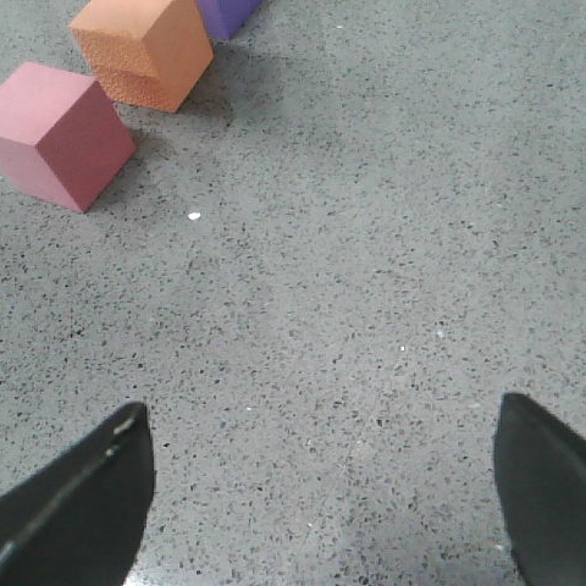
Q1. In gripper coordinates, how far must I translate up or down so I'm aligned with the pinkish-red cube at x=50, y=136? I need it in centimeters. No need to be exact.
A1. Move the gripper 3cm up.

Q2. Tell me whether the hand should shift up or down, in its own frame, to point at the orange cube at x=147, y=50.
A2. Move up.

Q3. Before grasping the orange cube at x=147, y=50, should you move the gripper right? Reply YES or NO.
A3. NO

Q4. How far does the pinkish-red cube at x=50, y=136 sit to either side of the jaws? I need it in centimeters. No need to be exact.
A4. Probably 16cm to the left.

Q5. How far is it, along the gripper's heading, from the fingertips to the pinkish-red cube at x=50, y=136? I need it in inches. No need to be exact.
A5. Around 10in to go.

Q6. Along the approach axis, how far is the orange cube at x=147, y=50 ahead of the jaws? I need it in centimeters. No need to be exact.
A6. The orange cube at x=147, y=50 is 31cm ahead.

